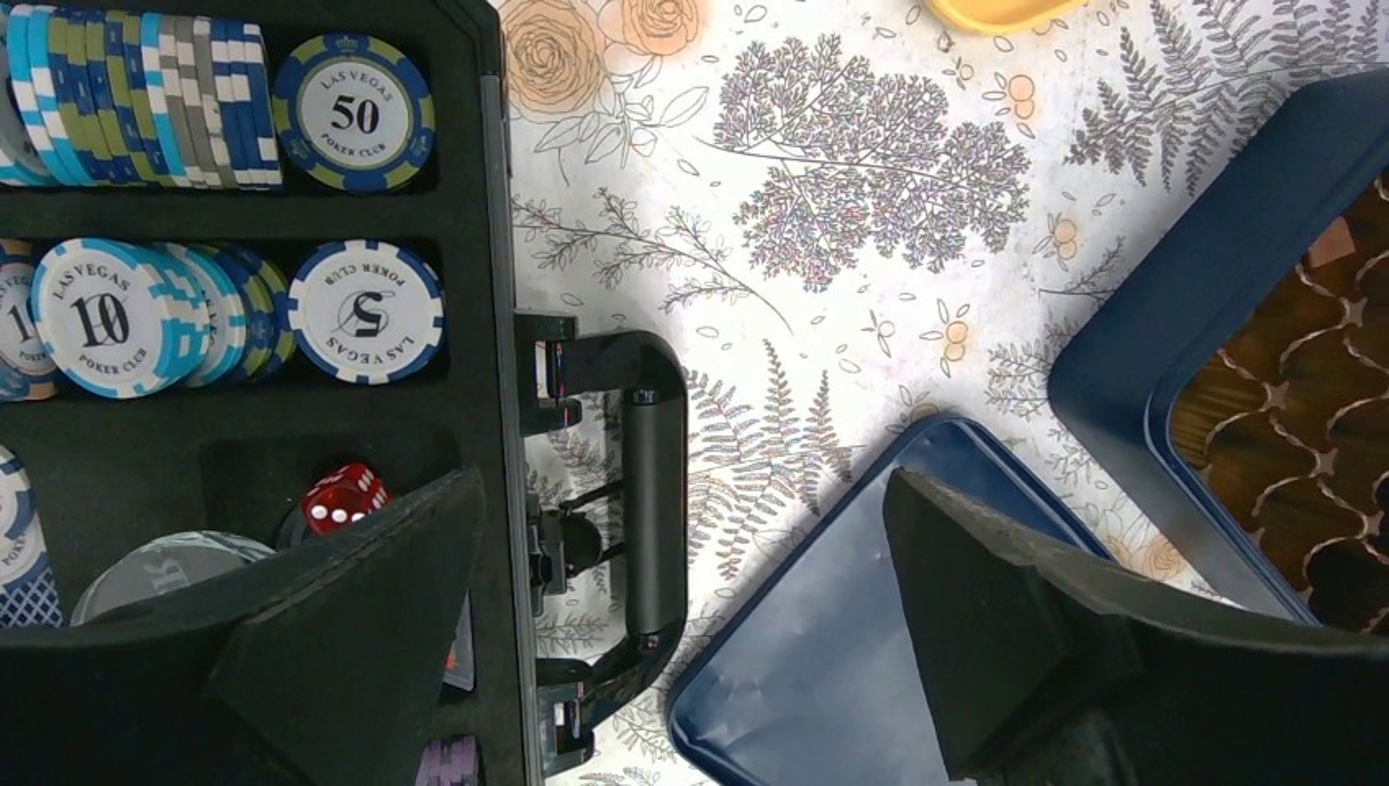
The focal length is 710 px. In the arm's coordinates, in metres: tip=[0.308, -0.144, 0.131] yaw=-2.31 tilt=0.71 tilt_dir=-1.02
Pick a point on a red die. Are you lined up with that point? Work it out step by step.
Red die: at (344, 496)
Spot straight below the gripper: (627, 402)
Error right in the picture ≈ -0.085 m
Error up in the picture ≈ -0.018 m
Picture right, in the arm's axes = (cos(yaw), sin(yaw)) = (cos(-2.31), sin(-2.31)) = (-0.674, -0.739)
Picture up, in the arm's axes = (-sin(yaw), cos(yaw)) = (0.739, -0.674)
Move = error right * picture right + error up * picture up = -0.085 * (-0.674, -0.739) + (-0.018) * (0.739, -0.674) = (0.044, 0.075) m
Target = tip + move = (0.308, -0.144) + (0.044, 0.075) = (0.352, -0.069) m
Distance to move = sqrt(0.044^2 + 0.075^2) = 0.087 m
Lined up (within 0.02 m)? 0.087 >= 0.02, so no
